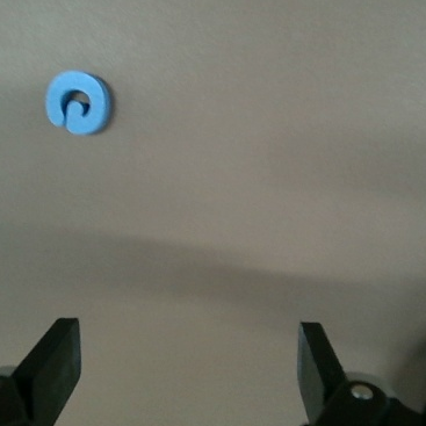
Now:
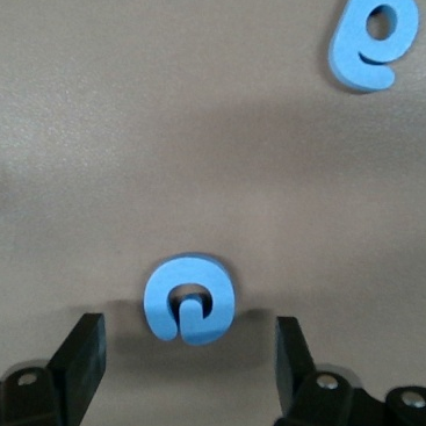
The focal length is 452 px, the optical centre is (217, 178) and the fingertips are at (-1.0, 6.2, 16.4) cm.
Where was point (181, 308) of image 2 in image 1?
[69, 106]
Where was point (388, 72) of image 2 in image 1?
out of view
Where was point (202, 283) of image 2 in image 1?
[87, 93]
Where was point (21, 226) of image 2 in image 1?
out of view
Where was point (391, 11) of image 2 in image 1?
out of view
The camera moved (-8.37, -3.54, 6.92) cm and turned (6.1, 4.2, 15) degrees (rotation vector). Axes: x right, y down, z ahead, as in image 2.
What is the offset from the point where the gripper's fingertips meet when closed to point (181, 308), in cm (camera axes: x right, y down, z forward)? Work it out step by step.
In image 1: (69, 106)
Lens distortion: small
With the camera's turn undone = (69, 106) rotated by (-6.1, -4.2, -15) degrees = (25, 199)
Disparity in x = 25 − 181 = -156 px
Pixels from centre = 25 − 217 = -192 px
Depth = (focal length × move right − pixels from centre × move ahead) ÷ disparity = (452 × (-8.37) − (-192) × 6.92) ÷ (-156) = (-3783.24 − (-1328.64)) ÷ (-156) = -2454.6 ÷ (-156) = 15.7 cm
Right of the camera = (x − centre x) × depth ÷ focal length = (181 − 217) × 15.7 ÷ 452 = -1.3 cm
Down from the camera = (y − centre y) × depth ÷ focal length = (308 − 178) × 15.7 ÷ 452 = 4.5 cm
Offset = (right, down, depth) − fingertips = (-1.3, 4.5, 15.7) − (-1.0, 6.2, 16.4) = (-0.3, -1.7, -0.7) cm
Between the fingers? maybe
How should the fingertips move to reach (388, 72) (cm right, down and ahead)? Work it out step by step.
In image 1: out of view, so can't triangulate
Depth by eye ≈ 14.7 cm
Right of the camera = (x − centre x) × depth ÷ focal length = (388 − 217) × 14.7 ÷ 452 = 5.6 cm
Down from the camera = (y − centre y) × depth ÷ focal length = (72 − 178) × 14.7 ÷ 452 = -3.4 cm
Offset = (right, down, depth) − fingertips = (5.6, -3.4, 14.7) − (-1.0, 6.2, 16.4) = (6.6, -9.6, -1.7) cm
Between the fingers? no
